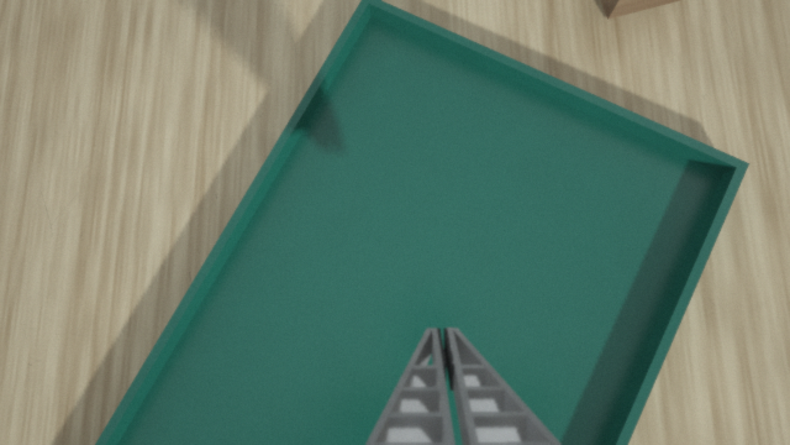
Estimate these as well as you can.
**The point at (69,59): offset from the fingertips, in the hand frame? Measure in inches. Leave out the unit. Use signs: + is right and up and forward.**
[-6.4, 3.4, 3.9]

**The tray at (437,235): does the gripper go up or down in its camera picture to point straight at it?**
up

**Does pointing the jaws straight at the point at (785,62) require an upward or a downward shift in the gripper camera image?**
up

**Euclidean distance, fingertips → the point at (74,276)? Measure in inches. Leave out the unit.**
6.2

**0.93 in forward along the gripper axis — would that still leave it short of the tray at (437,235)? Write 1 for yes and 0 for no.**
1

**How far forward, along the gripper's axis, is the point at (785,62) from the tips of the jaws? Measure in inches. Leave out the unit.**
3.3

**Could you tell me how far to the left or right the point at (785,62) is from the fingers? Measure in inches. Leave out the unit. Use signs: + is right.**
5.7

